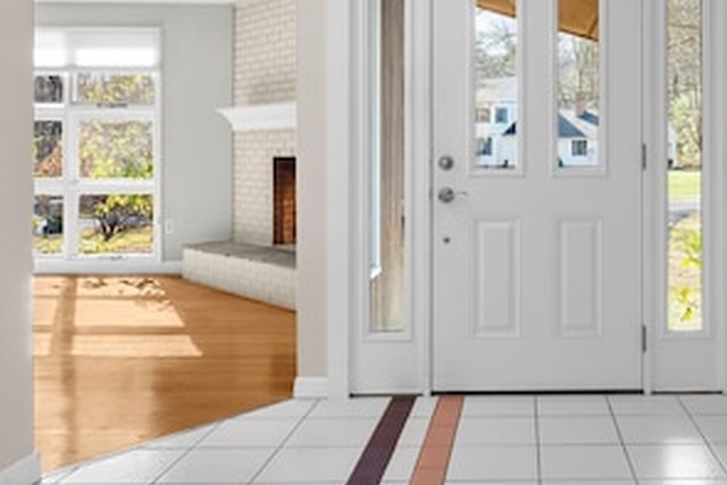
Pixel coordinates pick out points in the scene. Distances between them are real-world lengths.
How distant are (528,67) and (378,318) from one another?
4.32ft

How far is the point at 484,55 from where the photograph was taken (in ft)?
12.9

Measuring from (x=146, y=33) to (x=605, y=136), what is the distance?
598 cm

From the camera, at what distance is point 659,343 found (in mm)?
3915

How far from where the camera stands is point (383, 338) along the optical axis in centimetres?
408

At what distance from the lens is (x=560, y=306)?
397 cm

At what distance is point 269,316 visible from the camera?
658cm

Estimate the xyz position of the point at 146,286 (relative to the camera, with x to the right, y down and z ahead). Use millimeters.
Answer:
(-1787, 349, 8083)

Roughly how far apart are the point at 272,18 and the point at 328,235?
474cm

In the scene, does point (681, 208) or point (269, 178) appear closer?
point (681, 208)

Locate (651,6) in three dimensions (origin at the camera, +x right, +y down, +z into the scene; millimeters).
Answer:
(1285, -1059, 3772)

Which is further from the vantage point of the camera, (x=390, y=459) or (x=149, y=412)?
(x=149, y=412)

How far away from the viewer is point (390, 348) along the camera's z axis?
13.4ft

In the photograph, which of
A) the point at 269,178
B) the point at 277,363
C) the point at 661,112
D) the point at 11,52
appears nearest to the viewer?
the point at 11,52

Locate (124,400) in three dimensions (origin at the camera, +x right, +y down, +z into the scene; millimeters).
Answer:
(-1031, 685, 4309)

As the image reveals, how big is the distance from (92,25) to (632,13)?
20.7ft

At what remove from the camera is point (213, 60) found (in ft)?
28.7

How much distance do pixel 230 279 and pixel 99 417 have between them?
374 centimetres

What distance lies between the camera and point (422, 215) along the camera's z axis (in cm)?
398

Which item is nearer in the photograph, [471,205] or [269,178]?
[471,205]

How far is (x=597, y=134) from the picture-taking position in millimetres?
3873

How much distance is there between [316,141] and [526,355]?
1.34 meters

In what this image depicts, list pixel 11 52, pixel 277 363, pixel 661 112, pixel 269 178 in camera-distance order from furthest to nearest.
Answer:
pixel 269 178 > pixel 277 363 > pixel 661 112 > pixel 11 52
